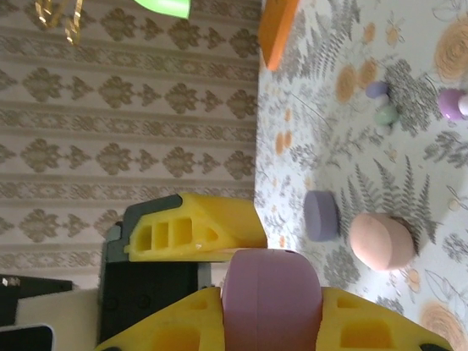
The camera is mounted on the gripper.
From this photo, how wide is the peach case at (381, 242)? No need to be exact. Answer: 5 centimetres
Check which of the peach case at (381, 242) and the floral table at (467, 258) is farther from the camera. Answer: the peach case
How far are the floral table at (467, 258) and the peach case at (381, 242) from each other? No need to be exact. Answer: 6 centimetres
